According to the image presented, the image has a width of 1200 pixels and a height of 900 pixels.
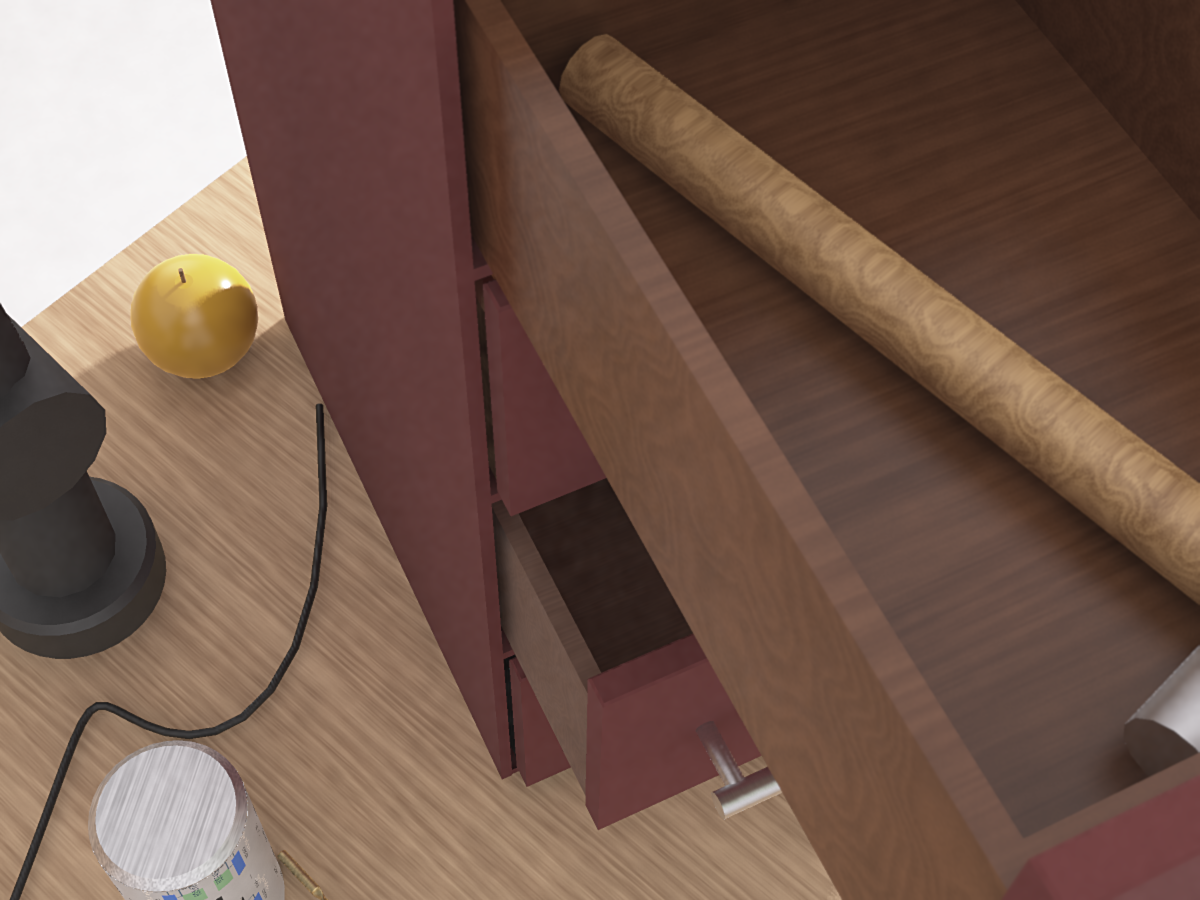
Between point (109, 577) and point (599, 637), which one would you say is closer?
point (599, 637)

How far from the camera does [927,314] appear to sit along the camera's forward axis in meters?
0.481

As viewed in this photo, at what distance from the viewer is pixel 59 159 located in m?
2.246

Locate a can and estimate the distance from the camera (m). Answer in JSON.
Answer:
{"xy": [181, 828], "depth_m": 0.725}

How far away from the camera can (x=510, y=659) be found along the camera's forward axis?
758mm

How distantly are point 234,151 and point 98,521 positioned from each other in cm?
147.6

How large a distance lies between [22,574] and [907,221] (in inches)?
20.42

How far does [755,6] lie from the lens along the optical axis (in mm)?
568

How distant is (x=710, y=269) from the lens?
520 millimetres

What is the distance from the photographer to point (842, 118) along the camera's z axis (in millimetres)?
552

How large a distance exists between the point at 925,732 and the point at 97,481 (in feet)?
2.176

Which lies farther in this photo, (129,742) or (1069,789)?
(129,742)

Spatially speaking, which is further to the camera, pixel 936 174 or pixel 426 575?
pixel 426 575

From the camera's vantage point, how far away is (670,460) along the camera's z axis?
0.420 meters

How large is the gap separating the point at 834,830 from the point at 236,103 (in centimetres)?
56.3

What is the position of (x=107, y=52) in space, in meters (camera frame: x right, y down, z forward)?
(-0.661, -0.533, 2.346)

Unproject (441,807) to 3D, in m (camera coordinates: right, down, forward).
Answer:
(-0.078, 0.176, 0.858)

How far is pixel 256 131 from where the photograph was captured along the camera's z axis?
0.821 m
